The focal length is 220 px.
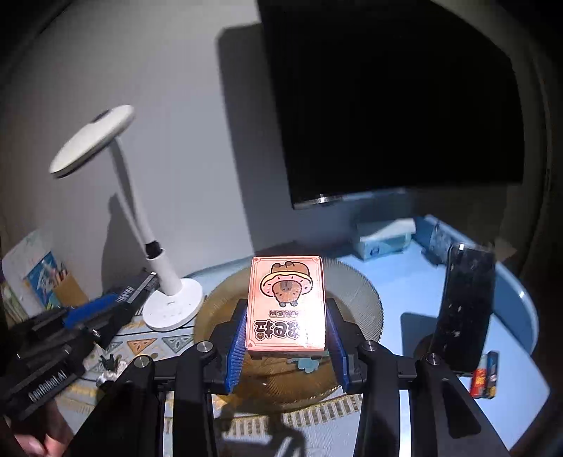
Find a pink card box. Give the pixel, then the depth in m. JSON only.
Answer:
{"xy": [286, 302], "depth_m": 0.110}

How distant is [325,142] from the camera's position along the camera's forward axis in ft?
1.028

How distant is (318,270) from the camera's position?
0.120 metres

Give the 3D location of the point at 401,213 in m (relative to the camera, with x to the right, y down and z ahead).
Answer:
(0.318, -0.097, 0.523)

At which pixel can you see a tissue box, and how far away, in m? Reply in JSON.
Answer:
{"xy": [382, 239], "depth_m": 0.443}

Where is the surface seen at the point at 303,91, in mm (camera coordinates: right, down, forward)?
(30, -241, 267)

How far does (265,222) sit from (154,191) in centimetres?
26.1

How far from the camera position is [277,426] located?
204mm

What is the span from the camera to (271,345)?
9.8 cm

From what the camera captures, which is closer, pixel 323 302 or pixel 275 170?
pixel 323 302

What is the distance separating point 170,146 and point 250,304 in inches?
16.01

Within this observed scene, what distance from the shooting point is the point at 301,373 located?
268 mm

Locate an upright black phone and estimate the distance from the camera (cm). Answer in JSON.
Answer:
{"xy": [465, 309], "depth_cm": 18.5}

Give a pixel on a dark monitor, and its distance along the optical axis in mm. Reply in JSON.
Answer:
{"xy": [387, 105], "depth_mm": 286}

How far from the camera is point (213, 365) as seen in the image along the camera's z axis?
0.071m

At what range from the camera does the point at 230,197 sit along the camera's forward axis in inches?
17.24

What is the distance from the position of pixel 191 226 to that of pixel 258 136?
0.242 metres

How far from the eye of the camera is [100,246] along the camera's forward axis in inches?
16.87

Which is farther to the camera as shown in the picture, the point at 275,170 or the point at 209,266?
the point at 209,266

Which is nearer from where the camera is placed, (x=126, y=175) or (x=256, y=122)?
(x=126, y=175)

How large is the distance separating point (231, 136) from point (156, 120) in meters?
0.169
